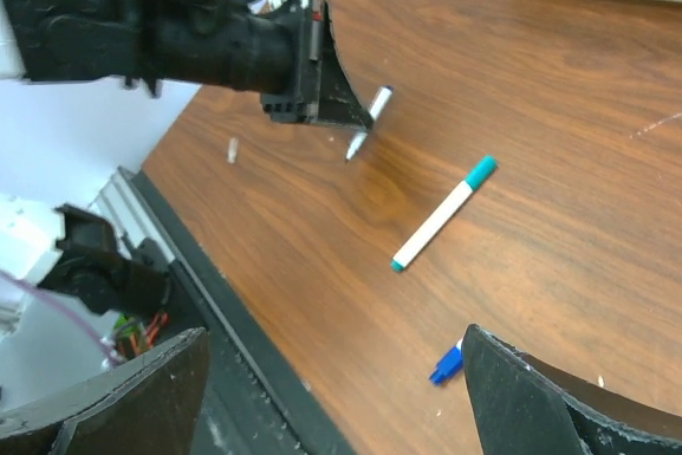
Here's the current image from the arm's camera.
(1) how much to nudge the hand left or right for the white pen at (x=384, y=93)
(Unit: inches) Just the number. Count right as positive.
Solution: 1.9
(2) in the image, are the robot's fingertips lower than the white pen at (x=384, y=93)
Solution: yes
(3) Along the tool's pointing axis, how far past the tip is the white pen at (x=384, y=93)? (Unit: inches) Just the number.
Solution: 14.7
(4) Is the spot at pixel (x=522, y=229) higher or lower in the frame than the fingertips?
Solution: higher
